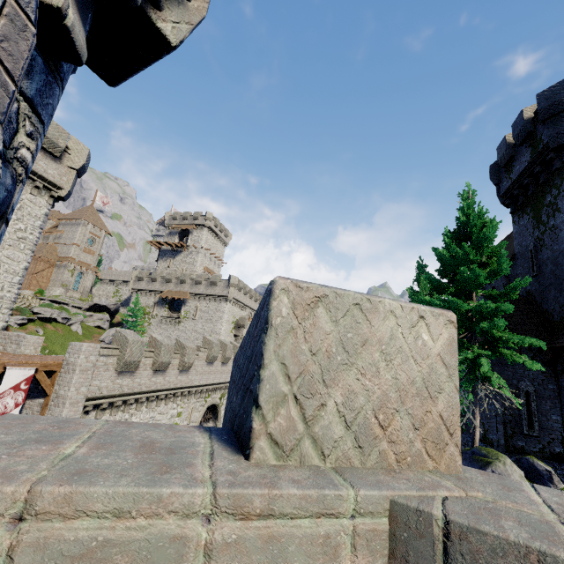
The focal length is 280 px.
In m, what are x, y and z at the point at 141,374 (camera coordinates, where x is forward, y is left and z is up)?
(17.67, 8.81, -5.83)

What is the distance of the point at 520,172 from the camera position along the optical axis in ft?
61.1

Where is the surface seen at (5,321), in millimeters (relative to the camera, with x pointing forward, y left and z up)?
(16234, 15905, -2258)

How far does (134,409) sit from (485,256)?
21.7m

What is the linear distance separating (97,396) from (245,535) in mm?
17229

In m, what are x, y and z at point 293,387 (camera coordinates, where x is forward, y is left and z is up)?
(1.54, -0.06, -0.57)

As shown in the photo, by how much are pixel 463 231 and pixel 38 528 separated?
18.0 meters

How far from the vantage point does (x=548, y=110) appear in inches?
622

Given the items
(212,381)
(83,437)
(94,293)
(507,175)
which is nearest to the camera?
(83,437)

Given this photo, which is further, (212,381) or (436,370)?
(212,381)

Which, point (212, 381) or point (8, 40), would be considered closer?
point (8, 40)

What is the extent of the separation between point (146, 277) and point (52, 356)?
38.6 metres

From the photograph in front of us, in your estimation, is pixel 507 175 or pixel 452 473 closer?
pixel 452 473

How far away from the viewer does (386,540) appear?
4.05ft

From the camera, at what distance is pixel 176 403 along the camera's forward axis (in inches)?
862

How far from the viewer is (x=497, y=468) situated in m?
11.0

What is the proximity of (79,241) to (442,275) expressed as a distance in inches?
2516

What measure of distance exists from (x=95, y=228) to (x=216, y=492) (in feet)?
231

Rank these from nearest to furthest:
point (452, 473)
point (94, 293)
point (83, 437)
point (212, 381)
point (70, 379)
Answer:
point (83, 437) < point (452, 473) < point (70, 379) < point (212, 381) < point (94, 293)

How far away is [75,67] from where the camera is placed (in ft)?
7.85

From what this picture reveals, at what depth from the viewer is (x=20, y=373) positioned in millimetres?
11992

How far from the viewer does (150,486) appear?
105 centimetres

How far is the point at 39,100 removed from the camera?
166 centimetres
